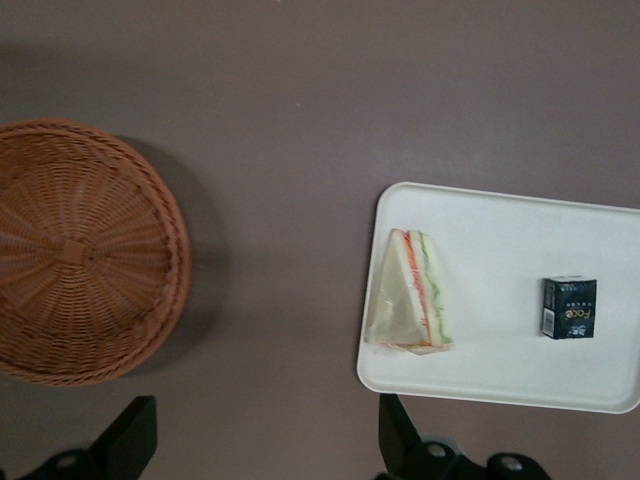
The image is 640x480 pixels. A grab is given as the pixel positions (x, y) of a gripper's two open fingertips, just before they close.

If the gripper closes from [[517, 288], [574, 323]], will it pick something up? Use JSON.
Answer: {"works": false, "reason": "finger_hits_object"}

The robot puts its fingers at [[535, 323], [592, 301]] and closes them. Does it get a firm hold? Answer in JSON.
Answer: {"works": true}

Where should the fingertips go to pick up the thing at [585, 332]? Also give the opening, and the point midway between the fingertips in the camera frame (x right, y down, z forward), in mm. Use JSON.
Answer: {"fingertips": [[545, 271], [547, 340]], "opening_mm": 89, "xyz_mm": [282, 78, 487]}

